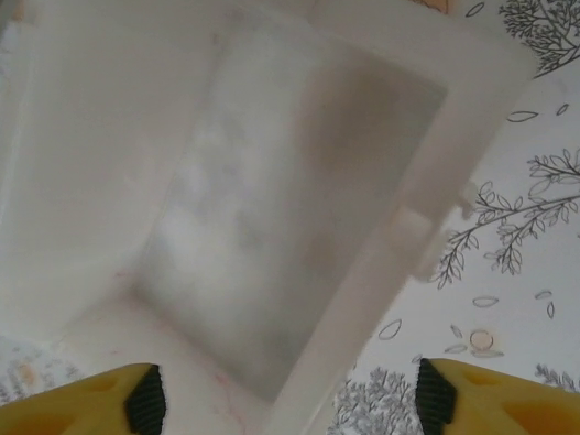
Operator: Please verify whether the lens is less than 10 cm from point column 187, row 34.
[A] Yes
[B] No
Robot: [B]
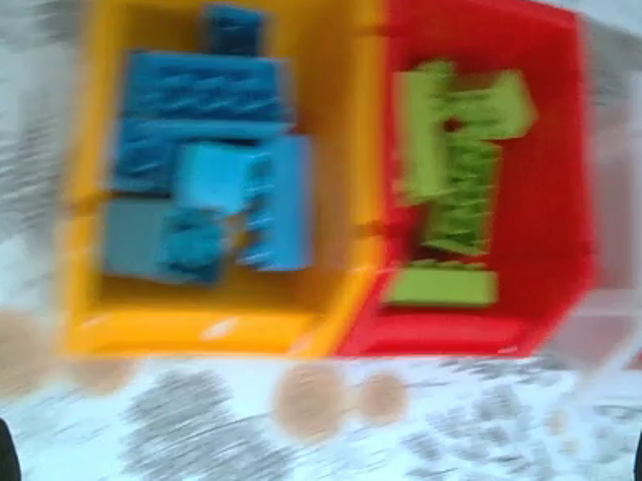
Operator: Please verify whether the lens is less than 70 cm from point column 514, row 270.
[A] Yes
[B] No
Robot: [A]
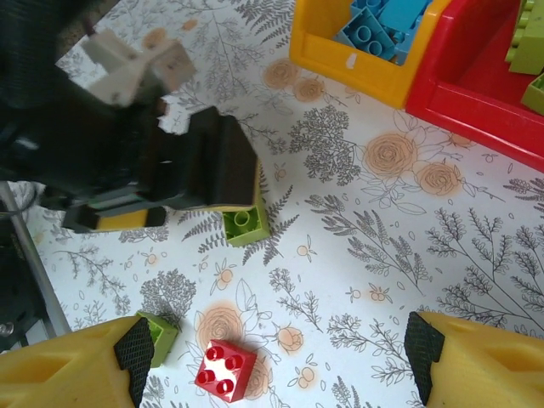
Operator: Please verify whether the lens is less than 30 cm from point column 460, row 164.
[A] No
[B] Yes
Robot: [B]
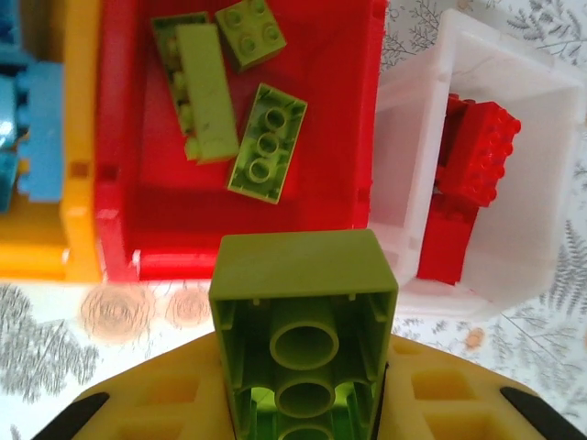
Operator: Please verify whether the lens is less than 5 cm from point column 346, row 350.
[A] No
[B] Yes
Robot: [A]
